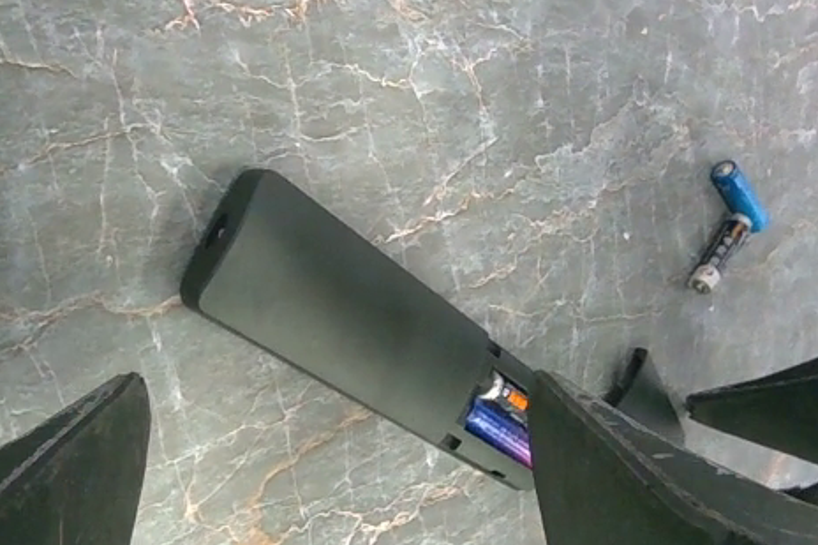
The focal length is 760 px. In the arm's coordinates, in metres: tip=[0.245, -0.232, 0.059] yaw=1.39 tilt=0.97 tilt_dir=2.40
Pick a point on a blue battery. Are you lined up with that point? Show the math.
Blue battery: at (727, 177)
Spot straight below the gripper: (214, 356)
Offset right in the image ~ 0.236 m
Offset up in the image ~ 0.048 m
Image right, in the arm's axes = (cos(yaw), sin(yaw)) = (cos(1.39), sin(1.39)) = (0.180, 0.984)
Image up, in the arm's axes = (-sin(yaw), cos(yaw)) = (-0.984, 0.180)
Move = offset right * image right + offset up * image up = 0.236 * (0.180, 0.984) + 0.048 * (-0.984, 0.180) = (-0.005, 0.241) m
New position = tip + move = (0.245, -0.232) + (-0.005, 0.241) = (0.240, 0.009) m
Length of the move = sqrt((-0.005)**2 + 0.241**2) = 0.241 m
Lined up (within 0.02 m)? 0.241 >= 0.02, so no
